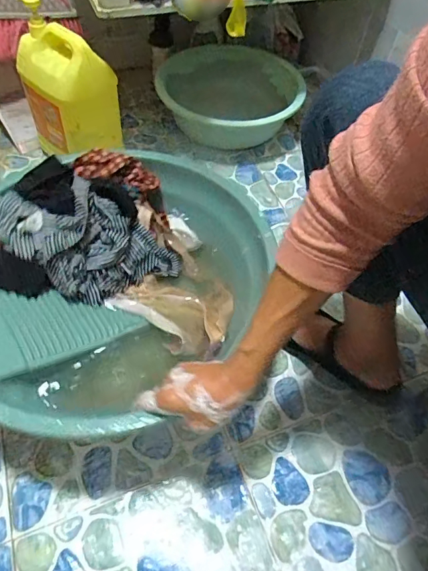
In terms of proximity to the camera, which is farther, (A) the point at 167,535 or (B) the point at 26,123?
(B) the point at 26,123

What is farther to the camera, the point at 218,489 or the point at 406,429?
the point at 406,429

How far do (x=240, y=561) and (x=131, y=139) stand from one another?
88.7 cm

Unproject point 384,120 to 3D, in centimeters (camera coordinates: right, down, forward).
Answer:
(12.7, -12.3, 31.3)

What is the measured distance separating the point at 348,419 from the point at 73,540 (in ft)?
1.37

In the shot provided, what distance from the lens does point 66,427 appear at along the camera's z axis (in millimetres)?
489

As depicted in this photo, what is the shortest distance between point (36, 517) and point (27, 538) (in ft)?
0.08

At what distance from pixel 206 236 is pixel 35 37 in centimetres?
57.2

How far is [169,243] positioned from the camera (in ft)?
2.54

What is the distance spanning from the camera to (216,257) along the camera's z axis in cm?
75.5

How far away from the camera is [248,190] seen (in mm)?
987

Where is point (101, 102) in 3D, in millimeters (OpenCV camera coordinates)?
(-228, -372, 861)

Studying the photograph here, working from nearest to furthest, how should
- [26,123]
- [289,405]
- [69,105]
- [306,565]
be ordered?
[306,565], [289,405], [69,105], [26,123]

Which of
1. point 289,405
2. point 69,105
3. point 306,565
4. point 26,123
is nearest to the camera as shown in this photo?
point 306,565

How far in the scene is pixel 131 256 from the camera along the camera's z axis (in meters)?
0.71

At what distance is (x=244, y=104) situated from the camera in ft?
3.83

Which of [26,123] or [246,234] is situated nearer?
[246,234]

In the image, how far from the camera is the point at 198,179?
78.0 centimetres

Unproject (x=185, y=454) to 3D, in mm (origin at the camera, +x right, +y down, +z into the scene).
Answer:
(-40, 239, 636)

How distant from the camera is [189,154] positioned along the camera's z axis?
1.03m

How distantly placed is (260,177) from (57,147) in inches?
18.34

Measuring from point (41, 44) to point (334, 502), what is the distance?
0.97 m

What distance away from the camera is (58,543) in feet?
1.86
